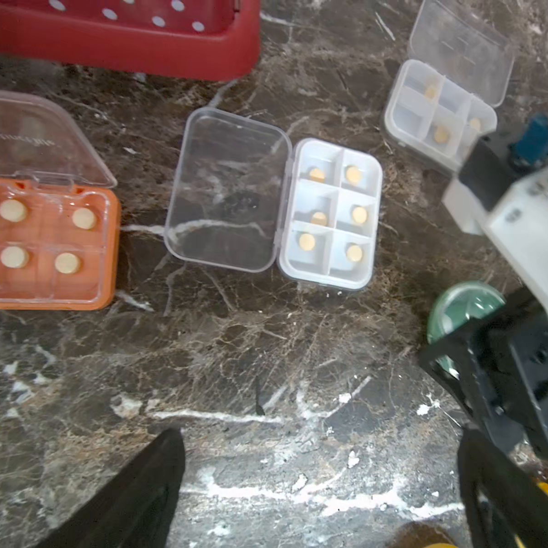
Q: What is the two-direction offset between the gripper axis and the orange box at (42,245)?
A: left: 6.1 in, then up: 0.9 in
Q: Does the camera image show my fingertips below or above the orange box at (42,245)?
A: below
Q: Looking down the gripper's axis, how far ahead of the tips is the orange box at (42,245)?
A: about 3.8 in
